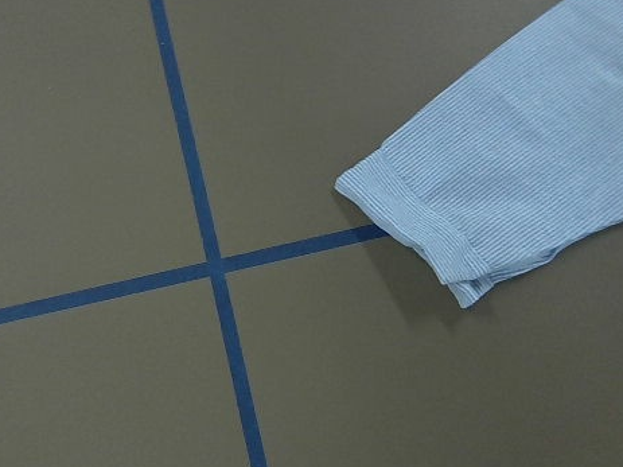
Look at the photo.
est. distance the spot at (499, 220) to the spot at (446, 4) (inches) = 6.2
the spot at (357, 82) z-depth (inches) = 16.9
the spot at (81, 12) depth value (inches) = 17.0
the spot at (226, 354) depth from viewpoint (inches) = 15.3
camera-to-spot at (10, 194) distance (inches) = 15.9
